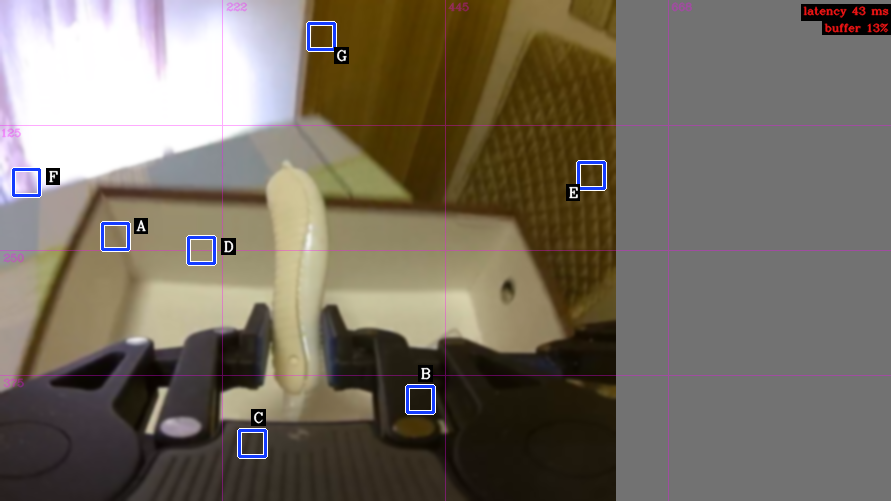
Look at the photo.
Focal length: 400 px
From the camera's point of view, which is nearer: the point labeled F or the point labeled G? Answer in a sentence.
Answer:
Out of the point labeled F and the point labeled G, closest to the camera is the point labeled G.
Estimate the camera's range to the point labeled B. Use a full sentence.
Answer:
The camera's distance to the point labeled B comes out to 7.2 centimetres.
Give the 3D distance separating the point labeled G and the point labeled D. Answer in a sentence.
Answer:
The distance from the point labeled G to the point labeled D is 35.5 centimetres.
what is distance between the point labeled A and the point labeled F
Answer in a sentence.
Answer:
The Euclidean distance from the point labeled A to the point labeled F measures 122.9 centimetres.
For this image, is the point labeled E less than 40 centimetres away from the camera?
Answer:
No
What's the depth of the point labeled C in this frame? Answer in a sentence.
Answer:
In this image, the depth of the point labeled C is roughly 5.9 centimetres.
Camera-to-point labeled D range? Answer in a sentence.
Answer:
From the lens, the point labeled D is about 31.6 centimetres away.
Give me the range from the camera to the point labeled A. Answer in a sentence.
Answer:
The range from the camera to the point labeled A is 30.1 centimetres.
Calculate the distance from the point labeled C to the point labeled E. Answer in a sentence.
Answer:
The point labeled E lies at a distance from the point labeled C of about 76.6 centimetres.
